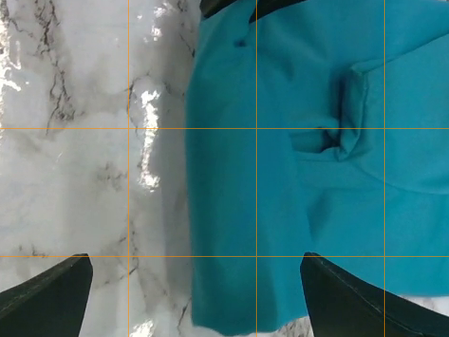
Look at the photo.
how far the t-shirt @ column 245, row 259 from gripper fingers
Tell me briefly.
Straight-line range from the fingertips to the t-shirt @ column 245, row 259: 1.5 inches.

